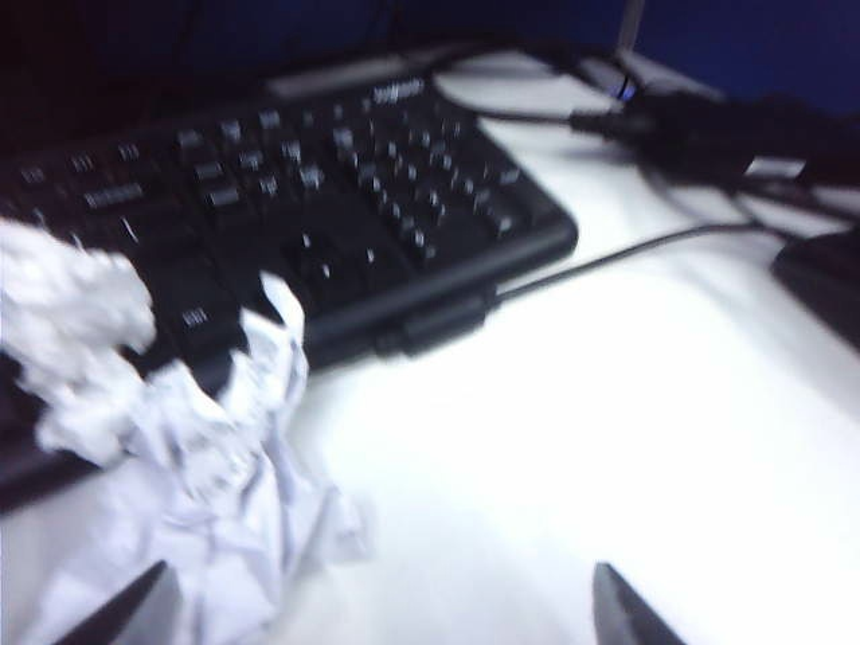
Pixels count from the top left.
**How far is it from the fingertips to the black mouse near x=816, y=268, in centimeters?**
Around 23.5 centimetres.

